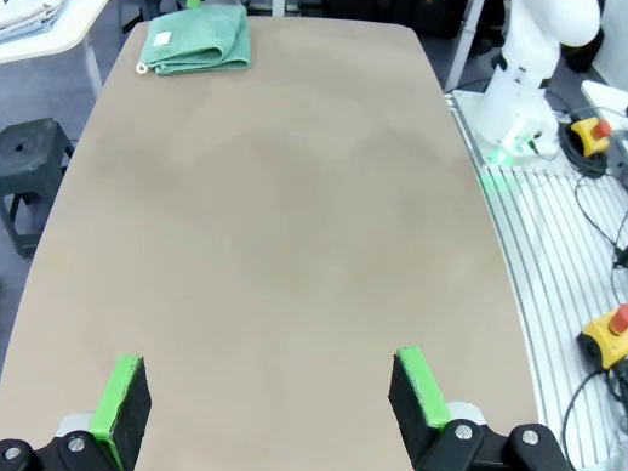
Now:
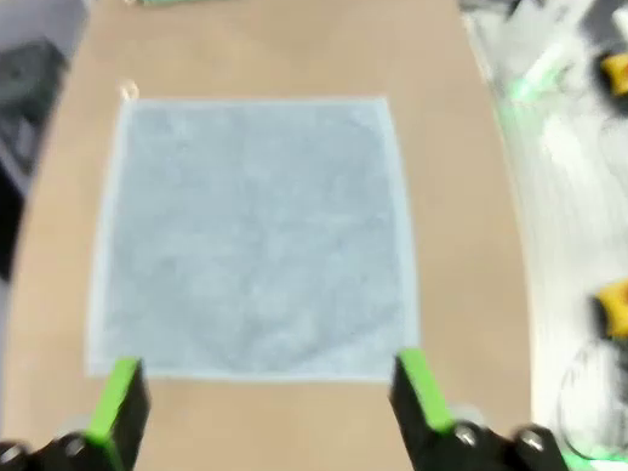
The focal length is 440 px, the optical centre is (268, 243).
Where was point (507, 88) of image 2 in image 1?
[486, 155]
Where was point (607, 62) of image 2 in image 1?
[577, 126]
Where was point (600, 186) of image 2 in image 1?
[579, 237]
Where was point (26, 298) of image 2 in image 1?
[26, 319]
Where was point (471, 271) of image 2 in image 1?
[462, 299]
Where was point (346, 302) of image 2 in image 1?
[344, 328]
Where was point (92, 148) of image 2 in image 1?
[103, 190]
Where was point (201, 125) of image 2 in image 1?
[207, 174]
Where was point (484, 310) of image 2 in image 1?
[478, 333]
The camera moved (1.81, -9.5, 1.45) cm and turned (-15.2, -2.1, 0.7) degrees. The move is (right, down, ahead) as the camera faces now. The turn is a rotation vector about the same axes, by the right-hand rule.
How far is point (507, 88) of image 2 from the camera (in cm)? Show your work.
Match in image 1: (486, 155)
Lens distortion: too large to triangulate
Depth by eye ~ 70.0 cm
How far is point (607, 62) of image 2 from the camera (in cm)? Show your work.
Match in image 1: (577, 126)
Lens distortion: too large to triangulate
Depth by eye ~ 67.0 cm
